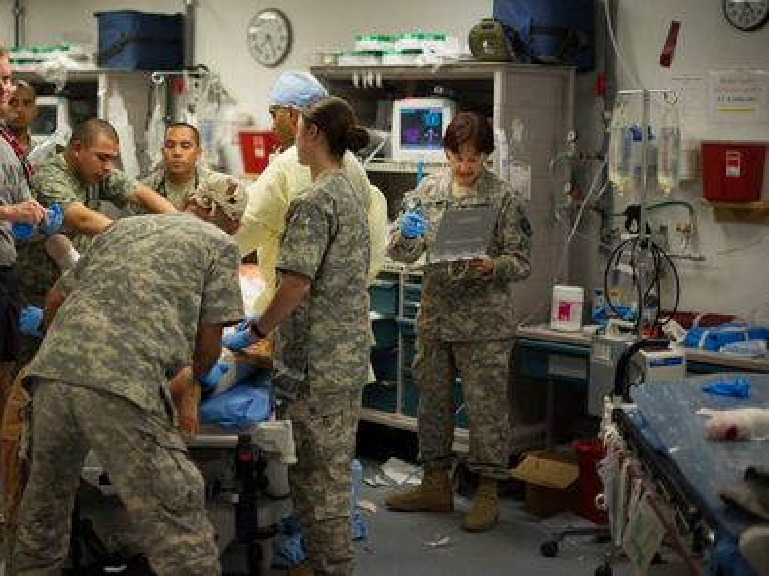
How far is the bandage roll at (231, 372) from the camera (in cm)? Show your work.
Opposite edges: (237, 353), (212, 396)
True size ~ 17.1 cm
Apparent size = sqrt((237 - 212)**2 + (396 - 353)**2) = 50 px
Focal length ~ 1280 px
Distance from the camera = focal length * true size / apparent size = 1280 * 17.1 / 50 = 437.8 cm
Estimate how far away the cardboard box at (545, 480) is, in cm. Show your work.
Opposite edges: (510, 475), (579, 475)
True size ~ 30.8 cm
Apparent size = 579 - 510 = 69 px
Distance from the camera = focal length * true size / apparent size = 1280 * 30.8 / 69 = 571.4 cm
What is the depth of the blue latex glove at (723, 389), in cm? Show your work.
Opposite edges: (702, 385), (750, 388)
True size ~ 13.1 cm
Apparent size = sqrt((750 - 702)**2 + (388 - 385)**2) = 48 px
Distance from the camera = focal length * true size / apparent size = 1280 * 13.1 / 48 = 349.3 cm
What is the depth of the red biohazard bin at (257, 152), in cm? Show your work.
Opposite edges: (257, 130), (257, 174)
True size ~ 26.6 cm
Apparent size = 174 - 130 = 44 px
Distance from the camera = focal length * true size / apparent size = 1280 * 26.6 / 44 = 773.8 cm
